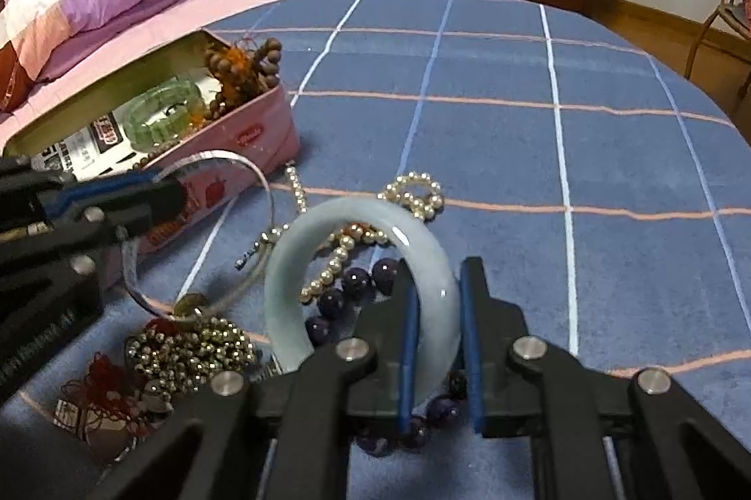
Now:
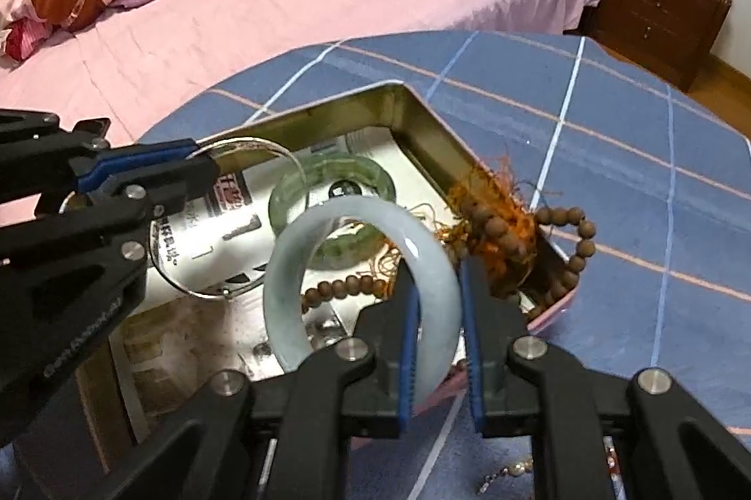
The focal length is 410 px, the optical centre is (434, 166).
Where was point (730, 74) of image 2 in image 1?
[625, 7]
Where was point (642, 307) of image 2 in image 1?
[391, 123]
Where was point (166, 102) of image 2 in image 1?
hidden
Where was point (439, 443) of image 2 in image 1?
[213, 234]
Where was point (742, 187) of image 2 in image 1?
[523, 33]
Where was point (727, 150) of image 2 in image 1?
[510, 14]
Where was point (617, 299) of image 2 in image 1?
[367, 122]
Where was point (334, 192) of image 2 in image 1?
[169, 111]
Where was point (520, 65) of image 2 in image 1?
[313, 7]
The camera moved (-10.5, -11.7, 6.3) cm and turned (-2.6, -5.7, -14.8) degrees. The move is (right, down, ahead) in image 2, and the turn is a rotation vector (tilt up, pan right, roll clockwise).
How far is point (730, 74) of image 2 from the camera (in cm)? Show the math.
In image 1: (625, 7)
Lens distortion: too large to triangulate
Depth ≈ 158.2 cm
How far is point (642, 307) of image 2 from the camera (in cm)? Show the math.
In image 1: (391, 123)
Lens distortion: too large to triangulate
Depth ≈ 19.2 cm
